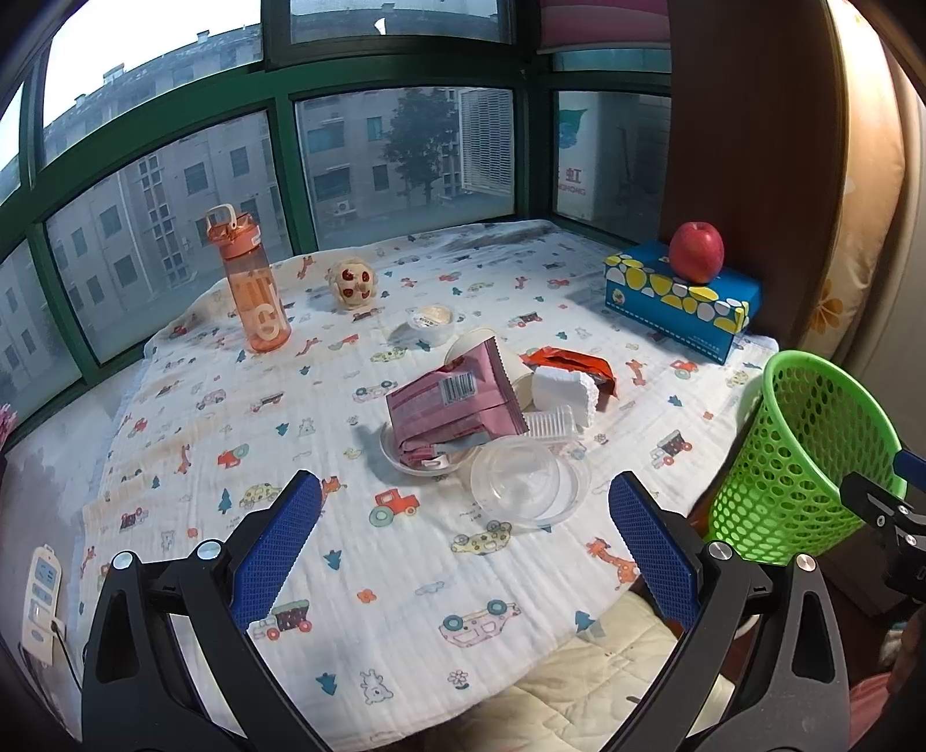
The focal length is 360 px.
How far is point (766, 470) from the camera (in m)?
0.273
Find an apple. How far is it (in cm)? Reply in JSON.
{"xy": [695, 249], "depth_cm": 37.2}
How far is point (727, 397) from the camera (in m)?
0.345
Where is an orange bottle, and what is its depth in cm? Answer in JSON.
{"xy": [249, 272], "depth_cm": 42.6}
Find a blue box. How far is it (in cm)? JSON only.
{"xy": [702, 317], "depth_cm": 38.7}
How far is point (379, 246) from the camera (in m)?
0.754
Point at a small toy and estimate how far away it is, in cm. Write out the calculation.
Pixel: (352, 280)
Endpoints: (335, 297), (370, 266)
Apparent span = sqrt((370 - 335)^2 + (297 - 266)^2) = 47 px
Physical span: about 7.6 cm
Depth = focal length * physical span / apparent span = 360 * 7.6 / 47 = 58.2 cm
